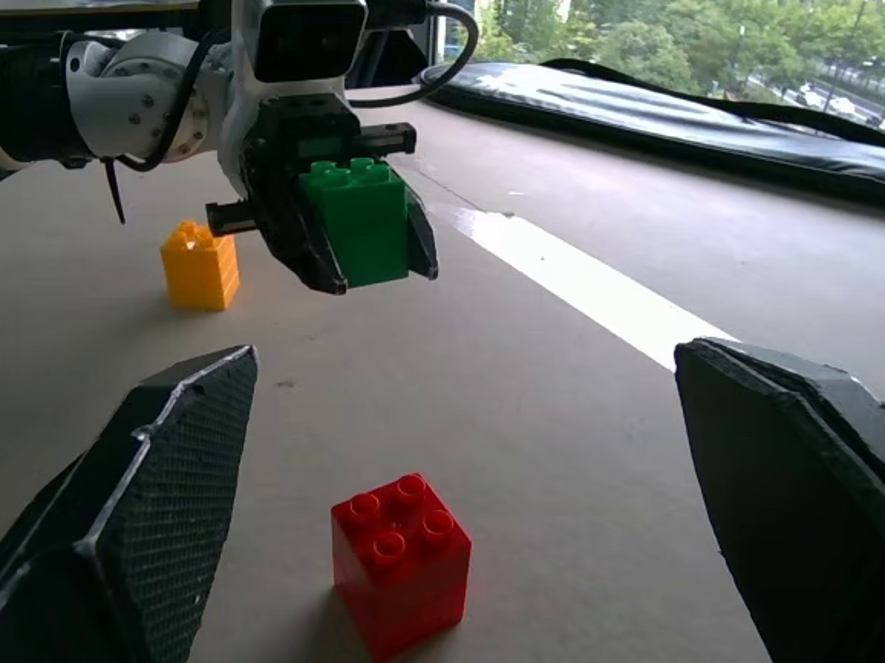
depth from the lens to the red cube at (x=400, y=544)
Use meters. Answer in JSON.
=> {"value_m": 0.165}
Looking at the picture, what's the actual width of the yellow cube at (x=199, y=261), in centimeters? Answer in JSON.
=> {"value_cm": 3.9}
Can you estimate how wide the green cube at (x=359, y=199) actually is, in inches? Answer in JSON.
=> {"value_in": 1.2}
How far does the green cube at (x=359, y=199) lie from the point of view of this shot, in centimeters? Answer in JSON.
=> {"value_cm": 21.2}
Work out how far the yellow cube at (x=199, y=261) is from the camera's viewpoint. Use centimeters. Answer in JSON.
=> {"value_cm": 31.6}
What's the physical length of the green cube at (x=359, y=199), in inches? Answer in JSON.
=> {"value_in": 1.7}
